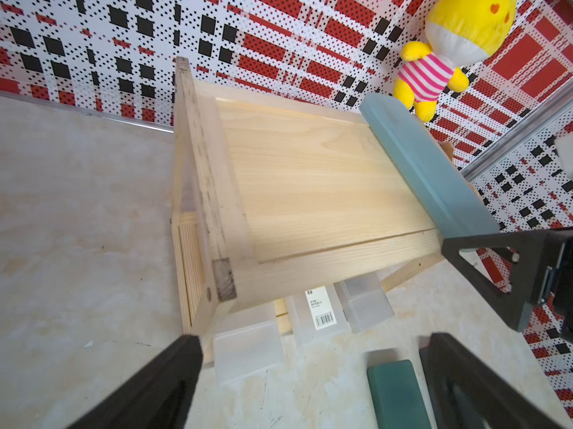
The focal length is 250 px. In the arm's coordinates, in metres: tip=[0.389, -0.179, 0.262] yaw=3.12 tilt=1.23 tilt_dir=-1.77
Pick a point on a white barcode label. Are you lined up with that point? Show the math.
White barcode label: pixel (318, 298)
Going straight down, the gripper lands at: (212, 405)
Offset right in the picture ≈ 0.104 m
Offset up in the picture ≈ 0.110 m
Picture right, in the arm's axes = (cos(yaw), sin(yaw)) = (cos(3.12), sin(3.12)) = (-1.000, 0.022)
Picture up, in the arm's axes = (-sin(yaw), cos(yaw)) = (-0.022, -1.000)
Move = offset right × picture right + offset up × picture up = 0.104 × (-1.000, 0.022) + 0.110 × (-0.022, -1.000) = (-0.106, -0.108) m
New position = tip + move = (0.389, -0.179) + (-0.106, -0.108) = (0.283, -0.287) m
Distance to move = √((-0.106)² + (-0.108)²) = 0.151 m
Lined up (within 0.02 m)? 0.151 ≥ 0.02, so no
